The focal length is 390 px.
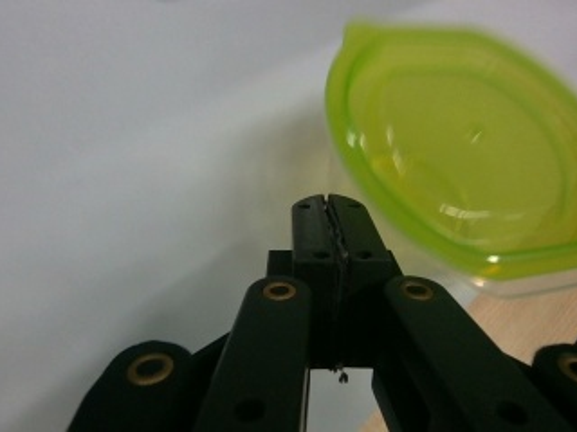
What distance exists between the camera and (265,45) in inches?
8.52

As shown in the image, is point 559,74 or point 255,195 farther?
point 559,74

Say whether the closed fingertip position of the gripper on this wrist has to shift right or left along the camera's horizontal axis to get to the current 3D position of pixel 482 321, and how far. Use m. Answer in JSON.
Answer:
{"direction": "right", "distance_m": 0.081}

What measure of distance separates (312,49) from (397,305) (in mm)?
189

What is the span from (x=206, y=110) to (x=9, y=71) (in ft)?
0.297

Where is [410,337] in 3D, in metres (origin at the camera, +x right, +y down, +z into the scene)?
(0.019, 0.019, 0.062)

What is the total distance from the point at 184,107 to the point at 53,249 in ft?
0.281

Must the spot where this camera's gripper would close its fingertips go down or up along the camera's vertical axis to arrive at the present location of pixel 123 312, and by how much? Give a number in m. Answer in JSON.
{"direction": "down", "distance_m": 0.027}

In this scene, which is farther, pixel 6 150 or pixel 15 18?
pixel 15 18

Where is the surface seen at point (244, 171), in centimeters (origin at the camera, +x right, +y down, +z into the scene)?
(-2.0, -2.0, 17.6)

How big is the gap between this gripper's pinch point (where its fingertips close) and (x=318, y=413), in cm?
6.7

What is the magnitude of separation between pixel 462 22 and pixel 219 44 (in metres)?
0.167

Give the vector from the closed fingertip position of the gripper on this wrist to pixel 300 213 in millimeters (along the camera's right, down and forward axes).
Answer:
(-6, -8, -8)

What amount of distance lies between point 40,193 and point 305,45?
0.509 feet

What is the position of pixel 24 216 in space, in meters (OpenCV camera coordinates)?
(-0.101, 0.000, 0.148)

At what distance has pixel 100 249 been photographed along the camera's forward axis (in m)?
0.148

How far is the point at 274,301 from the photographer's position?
7.0cm

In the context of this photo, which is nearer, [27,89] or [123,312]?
[123,312]

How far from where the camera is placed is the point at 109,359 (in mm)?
132

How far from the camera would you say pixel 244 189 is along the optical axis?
17.2cm

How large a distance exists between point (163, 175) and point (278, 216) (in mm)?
52

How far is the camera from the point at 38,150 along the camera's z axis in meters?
0.162

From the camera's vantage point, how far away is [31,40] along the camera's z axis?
0.619ft

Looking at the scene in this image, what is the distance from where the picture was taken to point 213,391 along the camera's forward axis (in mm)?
51

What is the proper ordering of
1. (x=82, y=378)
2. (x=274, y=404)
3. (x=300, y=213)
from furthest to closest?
(x=82, y=378) > (x=300, y=213) > (x=274, y=404)

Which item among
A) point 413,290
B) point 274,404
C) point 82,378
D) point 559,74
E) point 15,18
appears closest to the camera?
point 274,404

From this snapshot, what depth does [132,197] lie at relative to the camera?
0.160m
